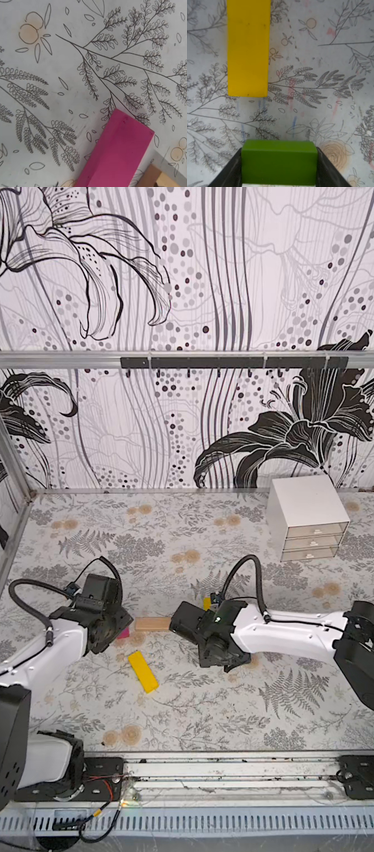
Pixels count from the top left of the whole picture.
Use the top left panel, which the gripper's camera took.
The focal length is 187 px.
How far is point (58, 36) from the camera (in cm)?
11.3
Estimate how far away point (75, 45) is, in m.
0.117
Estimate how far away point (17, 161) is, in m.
0.112
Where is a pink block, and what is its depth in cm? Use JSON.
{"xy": [114, 161], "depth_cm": 11.9}
